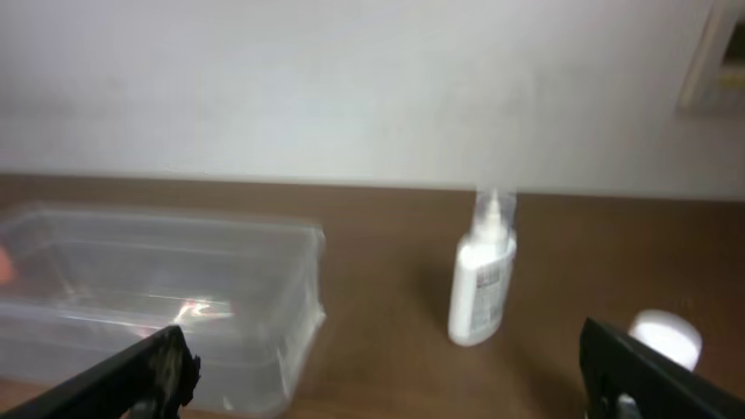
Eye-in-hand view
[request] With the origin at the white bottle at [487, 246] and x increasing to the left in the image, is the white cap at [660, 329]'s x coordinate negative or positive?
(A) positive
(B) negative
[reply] (B) negative
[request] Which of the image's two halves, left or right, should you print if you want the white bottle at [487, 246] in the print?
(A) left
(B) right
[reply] (B) right
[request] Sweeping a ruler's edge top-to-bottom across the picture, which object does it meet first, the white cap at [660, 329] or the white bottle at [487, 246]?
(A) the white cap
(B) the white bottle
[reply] (B) the white bottle
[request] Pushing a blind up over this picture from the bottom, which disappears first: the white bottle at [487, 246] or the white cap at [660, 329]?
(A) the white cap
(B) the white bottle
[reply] (A) the white cap
